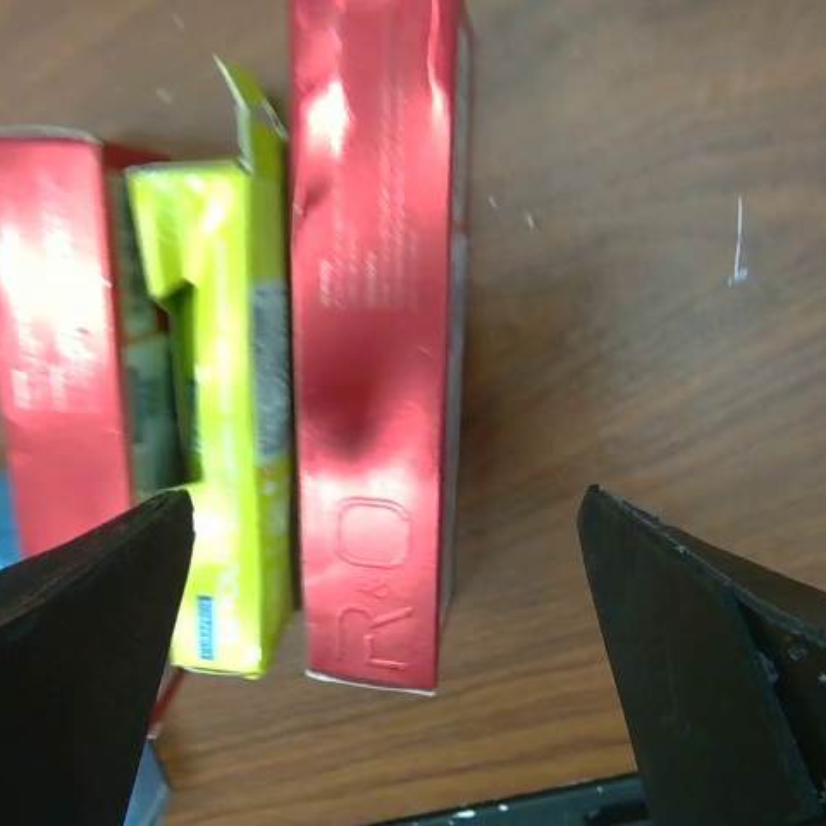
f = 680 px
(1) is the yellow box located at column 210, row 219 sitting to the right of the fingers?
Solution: no
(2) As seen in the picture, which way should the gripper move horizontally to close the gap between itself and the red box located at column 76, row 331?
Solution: left
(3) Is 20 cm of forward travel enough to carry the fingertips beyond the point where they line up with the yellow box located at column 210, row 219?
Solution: yes
